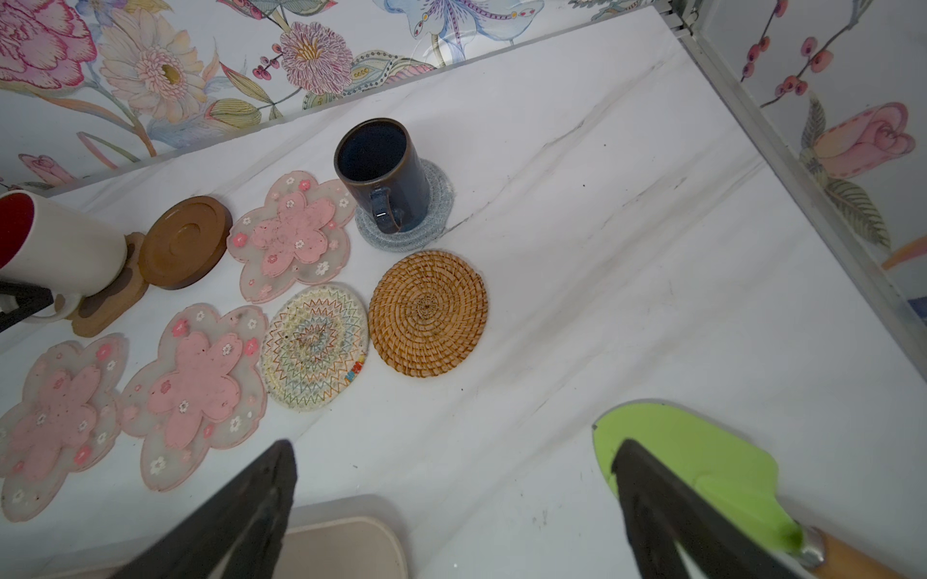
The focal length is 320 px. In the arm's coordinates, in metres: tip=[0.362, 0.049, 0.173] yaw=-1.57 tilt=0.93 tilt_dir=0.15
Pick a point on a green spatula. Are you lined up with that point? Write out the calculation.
Green spatula: at (703, 461)
Going straight down, the gripper lands at: (492, 447)
Gap right in the image ≈ 0.132 m
Gap up in the image ≈ -0.009 m
Image right, in the arm's axes = (cos(yaw), sin(yaw)) = (cos(-1.57), sin(-1.57)) = (0.001, -1.000)
Image up, in the arm's axes = (-sin(yaw), cos(yaw)) = (1.000, 0.001)
Move = gap right * image right + gap up * image up = 0.132 * (0.001, -1.000) + (-0.009) * (1.000, 0.001) = (-0.009, -0.132) m
Target = tip + move = (0.362, 0.049) + (-0.009, -0.132) = (0.353, -0.083) m
Length of the move = sqrt((-0.009)^2 + (-0.132)^2) = 0.132 m
Lined up (within 0.02 m)? 0.132 >= 0.02, so no
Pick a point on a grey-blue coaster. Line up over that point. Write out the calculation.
Grey-blue coaster: at (441, 200)
Going straight down, the gripper lands at: (492, 447)
Gap right in the image ≈ -0.037 m
Gap up in the image ≈ 0.207 m
Image right, in the arm's axes = (cos(yaw), sin(yaw)) = (cos(-1.57), sin(-1.57)) = (0.001, -1.000)
Image up, in the arm's axes = (-sin(yaw), cos(yaw)) = (1.000, 0.001)
Move = gap right * image right + gap up * image up = -0.037 * (0.001, -1.000) + 0.207 * (1.000, 0.001) = (0.207, 0.037) m
Target = tip + move = (0.362, 0.049) + (0.207, 0.037) = (0.569, 0.086) m
Length of the move = sqrt(0.207^2 + 0.037^2) = 0.210 m
Lined up already (within 0.02 m)? 0.210 >= 0.02, so no
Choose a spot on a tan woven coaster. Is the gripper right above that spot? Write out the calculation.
Tan woven coaster: at (428, 312)
Going straight down, the gripper lands at: (492, 447)
Gap right in the image ≈ -0.048 m
Gap up in the image ≈ 0.098 m
Image right, in the arm's axes = (cos(yaw), sin(yaw)) = (cos(-1.57), sin(-1.57)) = (0.001, -1.000)
Image up, in the arm's axes = (-sin(yaw), cos(yaw)) = (1.000, 0.001)
Move = gap right * image right + gap up * image up = -0.048 * (0.001, -1.000) + 0.098 * (1.000, 0.001) = (0.098, 0.048) m
Target = tip + move = (0.362, 0.049) + (0.098, 0.048) = (0.460, 0.097) m
Length of the move = sqrt(0.098^2 + 0.048^2) = 0.109 m
Lined up (within 0.02 m)? 0.109 >= 0.02, so no
